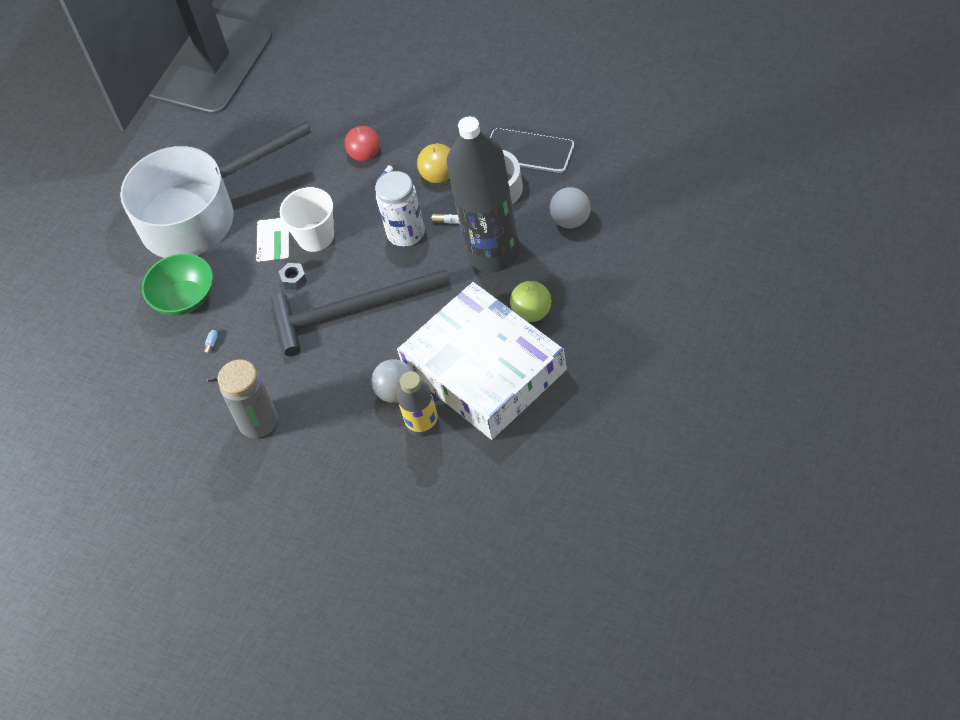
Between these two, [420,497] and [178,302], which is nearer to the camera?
[420,497]

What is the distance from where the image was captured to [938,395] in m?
2.37

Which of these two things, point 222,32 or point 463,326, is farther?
point 222,32

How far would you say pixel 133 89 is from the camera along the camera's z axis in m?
2.72

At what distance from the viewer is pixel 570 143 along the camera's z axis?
8.892 feet

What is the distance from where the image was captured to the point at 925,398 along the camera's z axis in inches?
93.19

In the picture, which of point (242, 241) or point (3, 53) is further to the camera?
point (3, 53)

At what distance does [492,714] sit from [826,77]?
125.1cm

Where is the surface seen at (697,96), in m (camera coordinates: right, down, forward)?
(0.374, -0.452, 2.743)

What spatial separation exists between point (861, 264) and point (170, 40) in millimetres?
1240

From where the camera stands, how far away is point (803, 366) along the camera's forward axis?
2.42 metres

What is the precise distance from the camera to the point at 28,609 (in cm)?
236.1

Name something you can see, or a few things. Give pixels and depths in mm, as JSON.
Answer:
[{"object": "ball", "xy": [388, 379], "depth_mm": 2428}, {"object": "bottle", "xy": [417, 405], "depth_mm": 2367}]

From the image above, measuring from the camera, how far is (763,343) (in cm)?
245.4

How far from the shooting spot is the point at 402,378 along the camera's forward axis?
2.35m

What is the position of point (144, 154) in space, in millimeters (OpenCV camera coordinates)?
(-594, -364, 2830)

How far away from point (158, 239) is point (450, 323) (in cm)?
53.6

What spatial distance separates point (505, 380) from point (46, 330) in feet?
2.61
